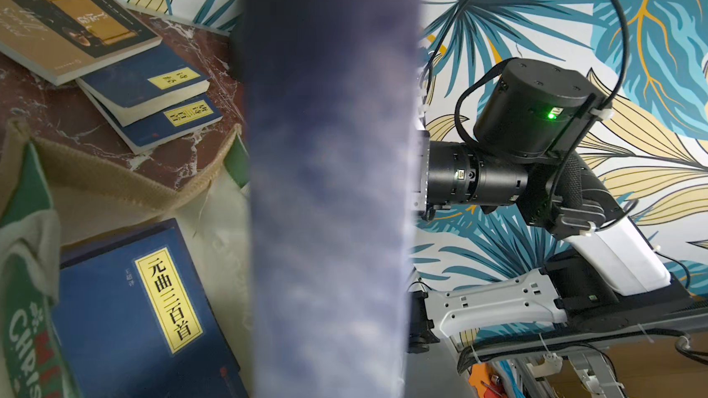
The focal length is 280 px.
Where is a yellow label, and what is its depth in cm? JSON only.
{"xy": [161, 281], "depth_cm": 28.2}
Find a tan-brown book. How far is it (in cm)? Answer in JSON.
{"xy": [56, 25], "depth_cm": 39.9}
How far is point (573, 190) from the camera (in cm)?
24.6
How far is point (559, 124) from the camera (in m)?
0.215
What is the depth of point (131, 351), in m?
0.245
